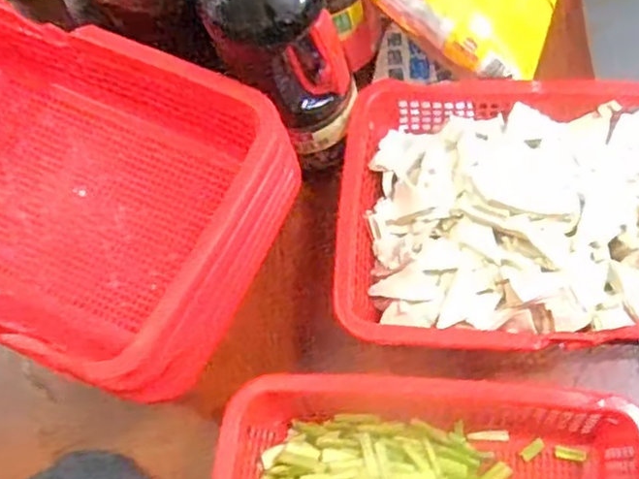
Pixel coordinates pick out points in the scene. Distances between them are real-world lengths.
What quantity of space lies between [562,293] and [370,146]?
23.2 cm

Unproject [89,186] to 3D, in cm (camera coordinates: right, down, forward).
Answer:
(-21.0, -4.9, 69.7)

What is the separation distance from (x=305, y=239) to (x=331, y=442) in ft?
0.71

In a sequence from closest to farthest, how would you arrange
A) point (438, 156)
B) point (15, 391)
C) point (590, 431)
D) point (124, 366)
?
1. point (124, 366)
2. point (590, 431)
3. point (438, 156)
4. point (15, 391)

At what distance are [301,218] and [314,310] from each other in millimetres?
100

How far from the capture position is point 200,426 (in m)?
0.68

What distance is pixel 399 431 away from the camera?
60.9 cm

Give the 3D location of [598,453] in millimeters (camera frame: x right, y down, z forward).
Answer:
(253, 195, 581)

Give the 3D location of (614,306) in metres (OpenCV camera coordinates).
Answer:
(0.283, 0.065, 0.616)

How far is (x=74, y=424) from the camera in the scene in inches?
27.78

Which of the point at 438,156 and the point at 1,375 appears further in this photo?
the point at 1,375

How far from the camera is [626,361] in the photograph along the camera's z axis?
0.61m

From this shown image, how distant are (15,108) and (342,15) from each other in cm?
33.2

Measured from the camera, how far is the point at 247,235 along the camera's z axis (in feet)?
1.90

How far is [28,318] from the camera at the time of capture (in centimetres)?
63.1

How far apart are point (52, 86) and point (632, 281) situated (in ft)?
1.97

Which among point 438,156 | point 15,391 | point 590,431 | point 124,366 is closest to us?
point 124,366

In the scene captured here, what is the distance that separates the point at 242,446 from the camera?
589 millimetres

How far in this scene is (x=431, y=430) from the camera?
0.61 m

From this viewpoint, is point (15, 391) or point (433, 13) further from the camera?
point (15, 391)

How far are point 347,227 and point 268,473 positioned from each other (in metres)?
0.23

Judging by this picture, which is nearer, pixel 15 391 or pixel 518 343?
pixel 518 343

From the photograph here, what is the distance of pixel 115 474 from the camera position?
0.65 meters
